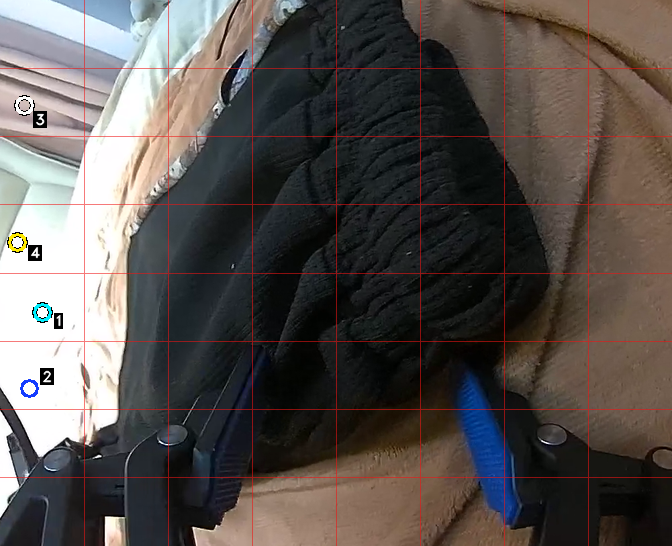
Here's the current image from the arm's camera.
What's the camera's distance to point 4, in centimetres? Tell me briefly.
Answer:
Point 4 has a depth from the camera of 114 cm.
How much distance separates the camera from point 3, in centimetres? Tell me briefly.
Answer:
Seen from the camera, point 3 lies at a depth of 109 cm.
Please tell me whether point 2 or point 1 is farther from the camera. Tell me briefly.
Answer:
Of point 2 and point 1, the more distant from the viewpoint is point 1.
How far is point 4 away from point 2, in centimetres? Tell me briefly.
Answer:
Taking depth into account, point 4 and point 2 are 52 cm apart.
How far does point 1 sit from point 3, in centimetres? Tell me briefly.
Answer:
The 3D distance between point 3 and point 1 comes to 72 cm.
